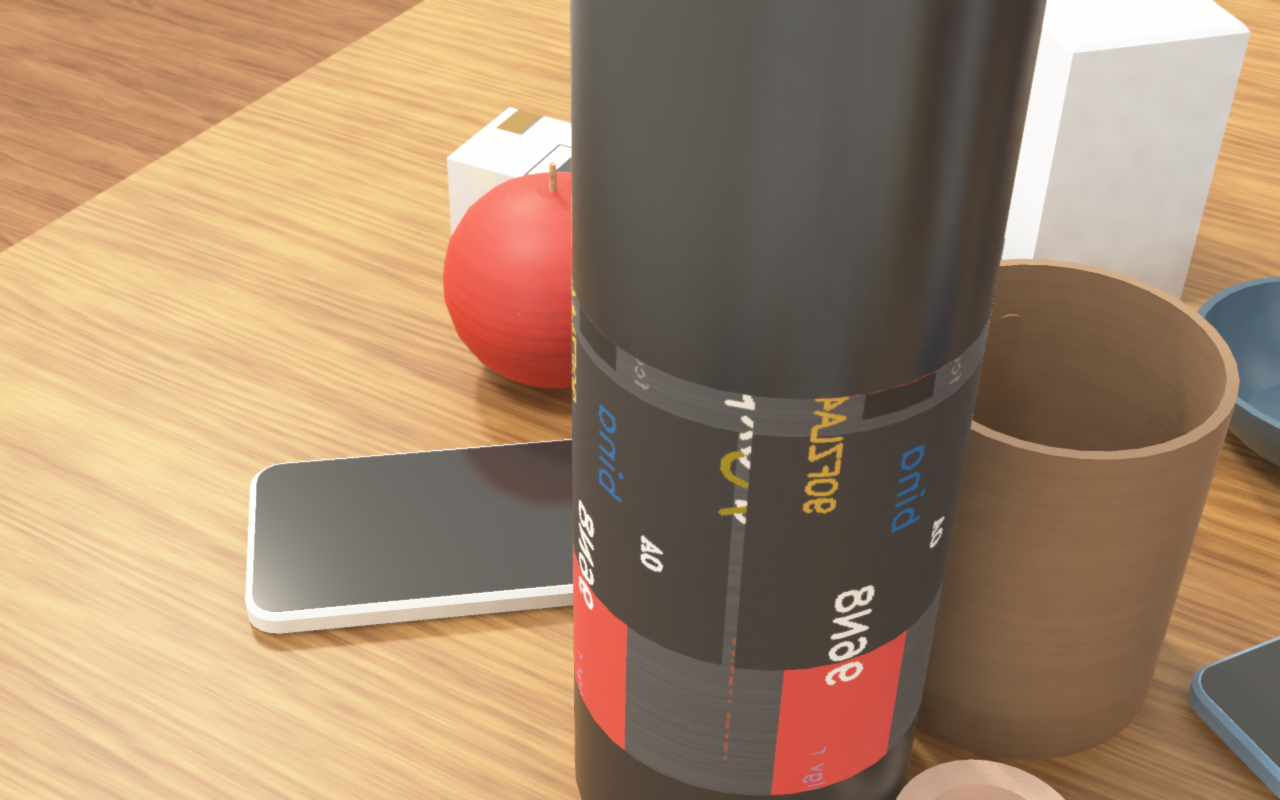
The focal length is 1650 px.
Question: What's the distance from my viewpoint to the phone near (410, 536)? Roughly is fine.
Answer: approx. 50 cm

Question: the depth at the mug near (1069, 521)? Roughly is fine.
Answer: approx. 39 cm

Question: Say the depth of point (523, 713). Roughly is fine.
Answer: approx. 45 cm

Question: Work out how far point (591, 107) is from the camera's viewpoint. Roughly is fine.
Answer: approx. 30 cm

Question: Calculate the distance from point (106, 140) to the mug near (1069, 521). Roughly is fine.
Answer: approx. 209 cm

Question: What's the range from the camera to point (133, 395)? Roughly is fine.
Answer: approx. 56 cm

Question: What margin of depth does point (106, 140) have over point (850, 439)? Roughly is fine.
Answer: approx. 195 cm

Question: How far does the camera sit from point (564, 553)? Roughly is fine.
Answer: approx. 49 cm

